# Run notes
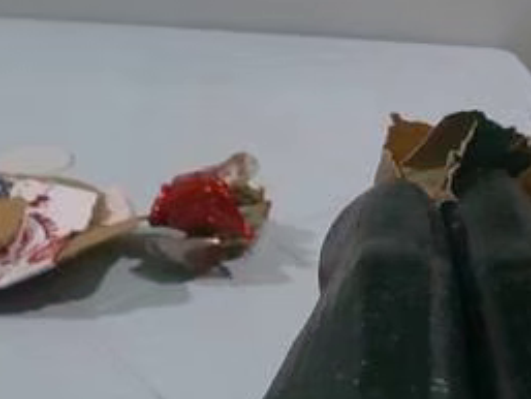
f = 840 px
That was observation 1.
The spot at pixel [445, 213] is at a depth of 90 mm.
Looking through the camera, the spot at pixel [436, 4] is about 858 mm away.
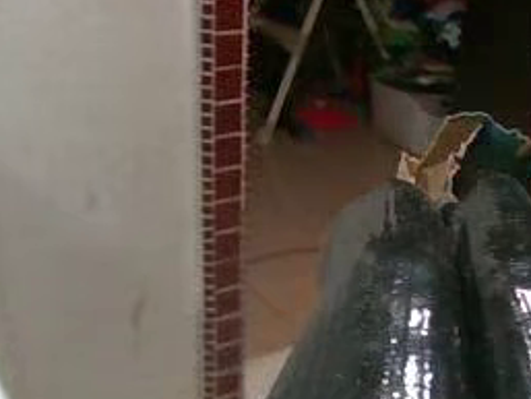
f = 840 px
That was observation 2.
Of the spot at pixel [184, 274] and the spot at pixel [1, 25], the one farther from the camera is the spot at pixel [184, 274].
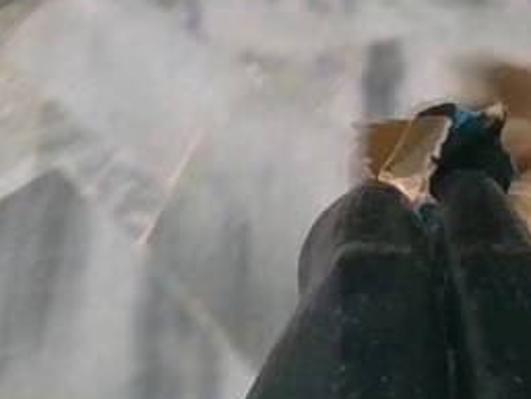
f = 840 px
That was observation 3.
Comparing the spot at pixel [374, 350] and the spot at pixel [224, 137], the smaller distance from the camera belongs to the spot at pixel [374, 350].
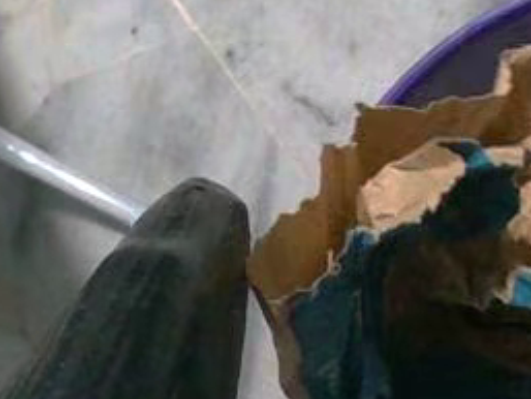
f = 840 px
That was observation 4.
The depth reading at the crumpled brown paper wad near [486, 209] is 105 mm.
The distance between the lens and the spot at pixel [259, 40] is 791 mm.
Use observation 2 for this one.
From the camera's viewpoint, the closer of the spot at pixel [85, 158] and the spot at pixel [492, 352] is the spot at pixel [492, 352].
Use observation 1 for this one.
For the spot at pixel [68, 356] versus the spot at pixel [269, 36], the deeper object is the spot at pixel [269, 36].
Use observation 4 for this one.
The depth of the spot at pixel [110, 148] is 859 mm.
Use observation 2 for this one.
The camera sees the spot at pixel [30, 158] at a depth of 1094 mm.
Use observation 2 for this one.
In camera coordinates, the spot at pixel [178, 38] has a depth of 1132 mm.
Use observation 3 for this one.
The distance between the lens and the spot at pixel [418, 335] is 64 mm.
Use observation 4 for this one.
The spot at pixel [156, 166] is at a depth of 826 mm.
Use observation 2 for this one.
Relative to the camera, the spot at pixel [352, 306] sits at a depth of 69 mm.
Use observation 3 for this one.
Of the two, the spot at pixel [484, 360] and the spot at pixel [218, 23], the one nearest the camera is the spot at pixel [484, 360].
